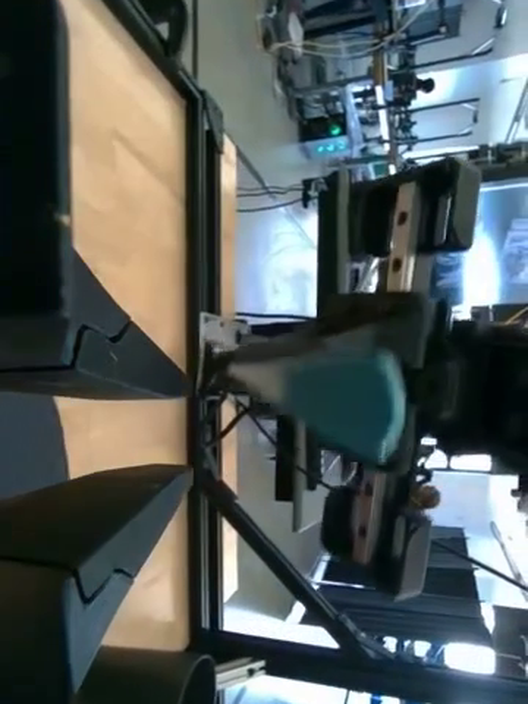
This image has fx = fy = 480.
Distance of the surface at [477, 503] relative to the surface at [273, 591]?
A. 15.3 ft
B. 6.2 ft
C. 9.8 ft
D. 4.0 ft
B
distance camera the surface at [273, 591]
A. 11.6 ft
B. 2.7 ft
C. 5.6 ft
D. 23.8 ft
A
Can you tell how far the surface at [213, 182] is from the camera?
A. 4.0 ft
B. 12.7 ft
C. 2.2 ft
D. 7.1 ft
C
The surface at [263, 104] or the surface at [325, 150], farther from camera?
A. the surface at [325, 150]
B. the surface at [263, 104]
A
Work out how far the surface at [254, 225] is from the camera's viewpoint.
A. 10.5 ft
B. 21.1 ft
A
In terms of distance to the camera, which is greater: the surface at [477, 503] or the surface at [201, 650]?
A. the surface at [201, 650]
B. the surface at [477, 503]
B
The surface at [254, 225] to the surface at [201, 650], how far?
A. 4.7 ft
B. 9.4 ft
B
